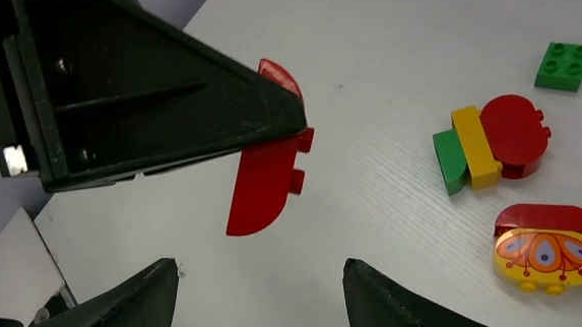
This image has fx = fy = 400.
The red round-topped brick at 518,136 stays where it is. Does the green brick at 563,68 need to move up or down in the image to get there?
Answer: Down.
Toward the green brick at 563,68 in the image: is the yellow brick at 483,168 moved up or down?
Answer: Up.
Which side of the image should the yellow brick at 483,168 move toward to become horizontally centred?
Answer: Left.
Does the green brick at 563,68 have to move left or right to be centred horizontally in the picture?
Answer: Left.
